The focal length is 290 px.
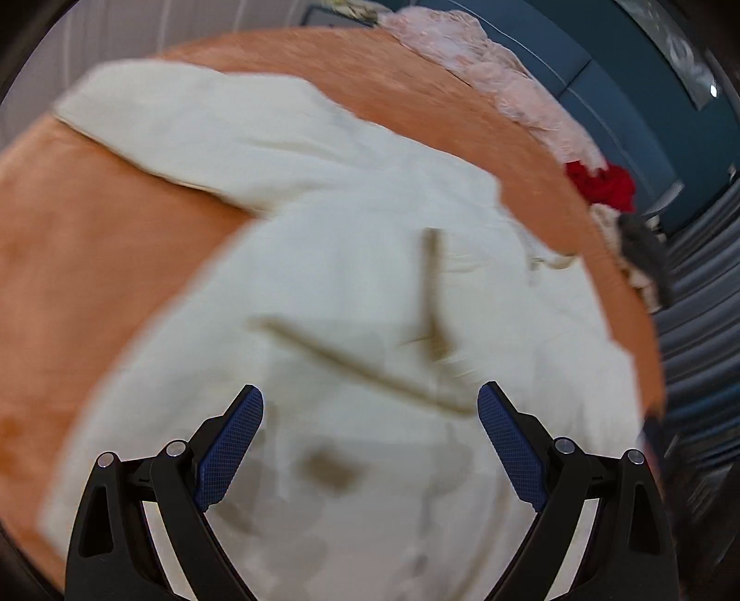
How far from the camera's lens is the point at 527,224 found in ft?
1.346

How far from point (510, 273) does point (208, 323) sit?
10.99 inches

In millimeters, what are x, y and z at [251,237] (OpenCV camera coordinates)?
(-75, -45, 163)

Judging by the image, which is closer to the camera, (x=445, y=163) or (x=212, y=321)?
(x=212, y=321)

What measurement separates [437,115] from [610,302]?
0.582 m

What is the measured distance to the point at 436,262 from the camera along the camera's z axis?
0.230 meters

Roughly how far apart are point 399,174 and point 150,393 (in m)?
0.263

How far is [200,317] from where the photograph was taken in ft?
0.433

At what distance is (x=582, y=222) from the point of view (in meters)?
0.661

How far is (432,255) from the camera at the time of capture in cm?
23.0

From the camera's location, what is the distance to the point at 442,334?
0.664 feet

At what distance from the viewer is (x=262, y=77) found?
22.0 centimetres

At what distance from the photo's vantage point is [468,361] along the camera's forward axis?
20.4cm

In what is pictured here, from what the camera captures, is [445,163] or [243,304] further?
[445,163]

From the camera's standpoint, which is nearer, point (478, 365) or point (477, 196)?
point (478, 365)

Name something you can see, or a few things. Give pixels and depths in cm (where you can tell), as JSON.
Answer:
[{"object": "orange bed cover", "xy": [93, 259]}, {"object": "large cream-white shirt", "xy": [352, 259], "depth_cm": 19.1}]

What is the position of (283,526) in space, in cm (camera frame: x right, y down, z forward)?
(-4.2, 10.4, 10.3)

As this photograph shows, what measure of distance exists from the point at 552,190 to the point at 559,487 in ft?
2.610
